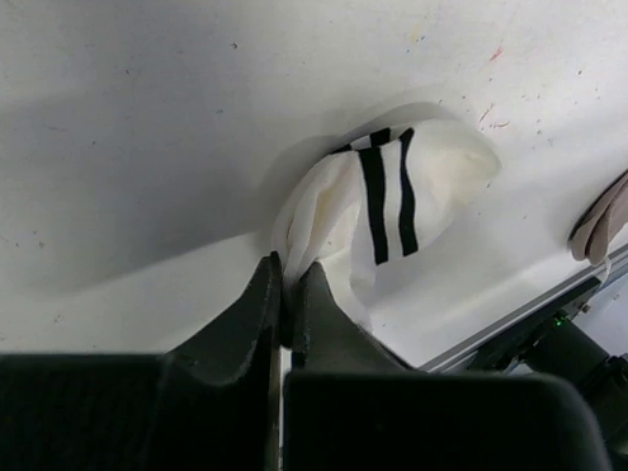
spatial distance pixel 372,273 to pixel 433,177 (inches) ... 2
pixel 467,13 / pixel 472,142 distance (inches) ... 2
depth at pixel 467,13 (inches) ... 6
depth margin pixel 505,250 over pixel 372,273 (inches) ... 4
